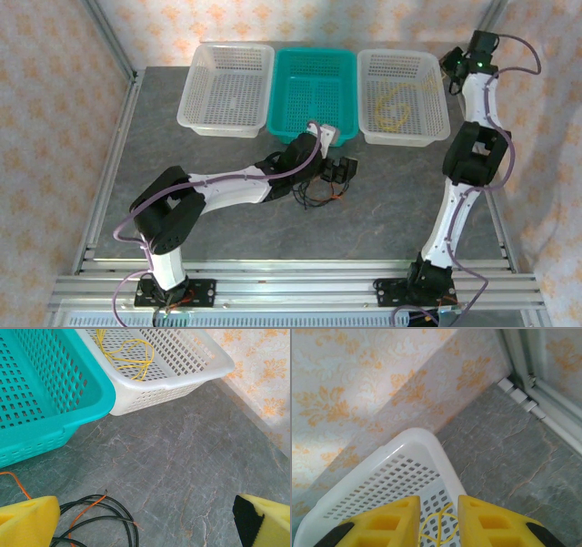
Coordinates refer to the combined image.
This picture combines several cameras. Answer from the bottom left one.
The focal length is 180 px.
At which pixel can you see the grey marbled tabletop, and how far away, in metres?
[190,465], 0.297 metres

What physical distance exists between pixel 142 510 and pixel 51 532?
0.502 feet

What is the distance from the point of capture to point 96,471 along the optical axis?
232 millimetres

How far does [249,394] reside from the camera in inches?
19.37

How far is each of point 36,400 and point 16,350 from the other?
0.10 m

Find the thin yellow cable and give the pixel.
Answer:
[129, 356]

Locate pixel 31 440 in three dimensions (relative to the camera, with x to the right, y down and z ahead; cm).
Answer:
(-7.4, 0.1, 11.7)

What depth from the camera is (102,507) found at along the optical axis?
0.21m

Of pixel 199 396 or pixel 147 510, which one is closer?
pixel 147 510

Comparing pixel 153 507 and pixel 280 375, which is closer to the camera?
pixel 153 507

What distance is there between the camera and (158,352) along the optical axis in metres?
0.41

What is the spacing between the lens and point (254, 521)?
0.08 m

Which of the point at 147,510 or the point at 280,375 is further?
the point at 280,375

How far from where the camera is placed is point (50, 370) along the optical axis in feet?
0.76

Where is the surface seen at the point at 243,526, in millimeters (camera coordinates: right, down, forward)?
(48, 42, 85)

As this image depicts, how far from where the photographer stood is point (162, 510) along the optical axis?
9.35 inches

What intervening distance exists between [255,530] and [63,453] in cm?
21.4

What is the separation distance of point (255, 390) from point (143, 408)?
0.35m

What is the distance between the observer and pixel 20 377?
0.26m
